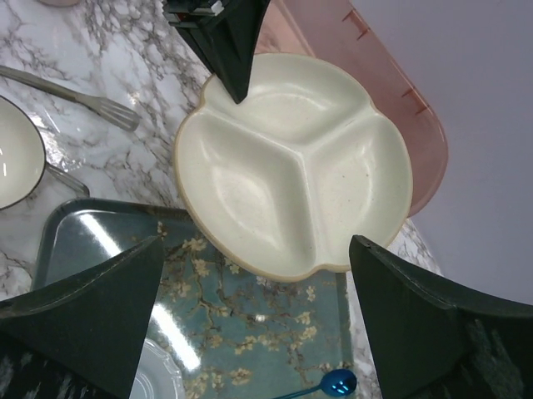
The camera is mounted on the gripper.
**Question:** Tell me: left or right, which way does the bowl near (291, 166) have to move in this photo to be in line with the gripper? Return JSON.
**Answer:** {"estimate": "left"}

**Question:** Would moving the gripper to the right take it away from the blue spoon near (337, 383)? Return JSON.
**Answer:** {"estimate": false}

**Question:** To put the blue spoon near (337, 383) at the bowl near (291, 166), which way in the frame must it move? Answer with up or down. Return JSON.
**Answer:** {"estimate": "up"}

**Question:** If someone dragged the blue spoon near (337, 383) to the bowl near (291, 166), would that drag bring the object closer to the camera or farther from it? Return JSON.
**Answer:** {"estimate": "closer"}

